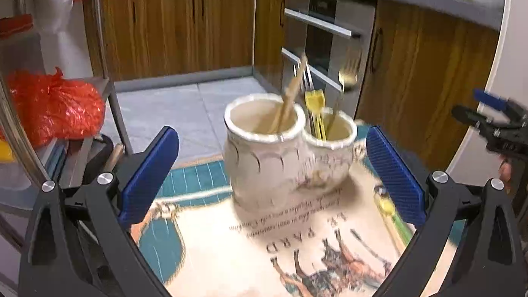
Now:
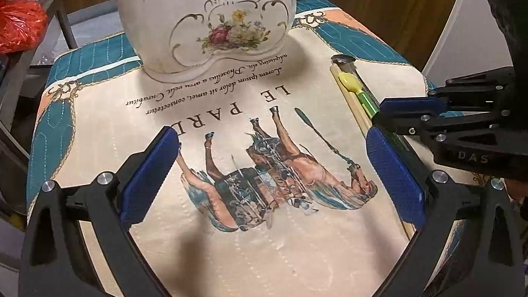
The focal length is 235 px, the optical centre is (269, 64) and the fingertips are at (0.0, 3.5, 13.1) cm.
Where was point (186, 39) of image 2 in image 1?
[282, 192]
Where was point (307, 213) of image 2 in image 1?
[359, 292]
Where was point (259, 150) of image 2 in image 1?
[329, 259]
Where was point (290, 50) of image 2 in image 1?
[345, 183]
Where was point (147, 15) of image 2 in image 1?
[258, 180]
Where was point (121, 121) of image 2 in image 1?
[227, 242]
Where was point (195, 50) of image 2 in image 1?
[284, 196]
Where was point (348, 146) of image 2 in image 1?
[383, 251]
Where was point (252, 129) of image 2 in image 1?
[323, 246]
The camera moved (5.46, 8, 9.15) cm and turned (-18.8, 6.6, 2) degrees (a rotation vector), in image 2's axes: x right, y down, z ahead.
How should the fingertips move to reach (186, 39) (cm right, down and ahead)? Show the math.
Match in image 1: (282, 192)
Lens distortion: too large to triangulate
Estimated depth ≈ 17.6 cm
Right of the camera ≈ -6.6 cm
Down from the camera ≈ -2.0 cm
From the fingertips = (right, down, depth) − fingertips = (-6.6, -2.0, 17.6) − (0.0, 3.5, 13.1) = (-6.6, -5.5, 4.5) cm
Between the fingers? no
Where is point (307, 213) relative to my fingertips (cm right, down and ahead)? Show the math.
Match in image 1: (359, 292)
Lens distortion: too large to triangulate
Estimated depth ≈ 12.6 cm
Right of the camera ≈ 2.4 cm
Down from the camera ≈ 9.4 cm
From the fingertips = (right, down, depth) − fingertips = (2.4, 9.4, 12.6) − (0.0, 3.5, 13.1) = (2.4, 5.9, -0.5) cm
Between the fingers? no
